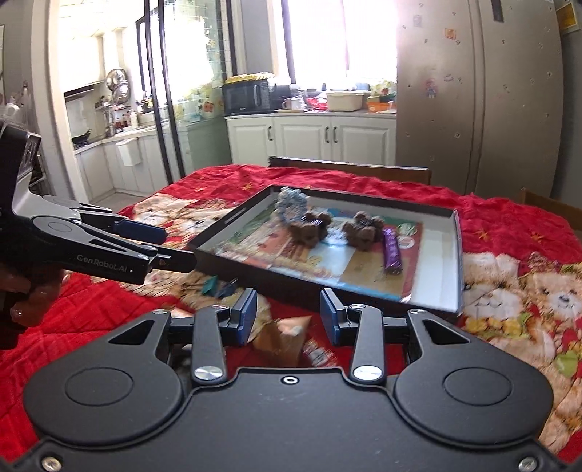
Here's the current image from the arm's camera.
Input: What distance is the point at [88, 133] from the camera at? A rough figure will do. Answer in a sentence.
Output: I'd say 287 centimetres.
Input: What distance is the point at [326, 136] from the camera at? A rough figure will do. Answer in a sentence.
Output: I'd say 175 centimetres.
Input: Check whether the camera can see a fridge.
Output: Yes
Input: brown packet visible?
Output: Yes
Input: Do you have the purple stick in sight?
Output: Yes
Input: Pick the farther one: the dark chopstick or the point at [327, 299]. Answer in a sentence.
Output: I'd need a view that shows the dark chopstick, and this one doesn't.
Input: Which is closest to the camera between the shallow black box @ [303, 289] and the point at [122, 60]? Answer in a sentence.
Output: That would be the shallow black box @ [303, 289].
